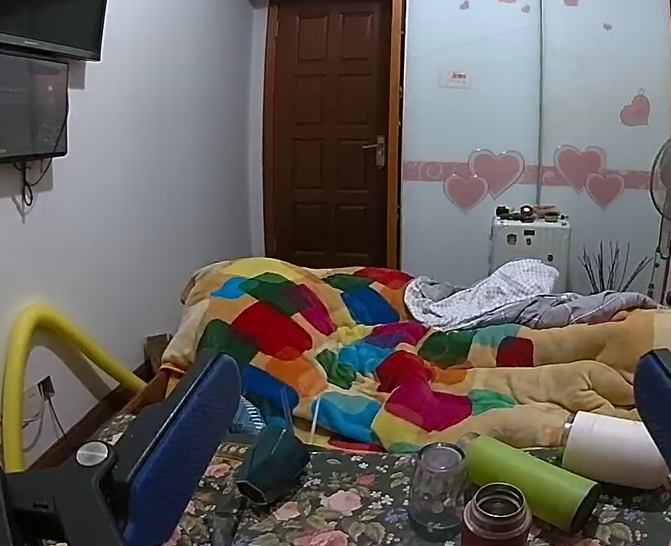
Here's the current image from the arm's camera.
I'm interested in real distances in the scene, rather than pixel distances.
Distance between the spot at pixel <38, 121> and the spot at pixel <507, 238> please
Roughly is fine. 192cm
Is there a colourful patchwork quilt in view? yes
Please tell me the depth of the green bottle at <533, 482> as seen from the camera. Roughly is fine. 46cm
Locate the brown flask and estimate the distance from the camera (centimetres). <496, 537>, 34cm
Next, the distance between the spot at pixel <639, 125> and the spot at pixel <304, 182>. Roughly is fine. 214cm
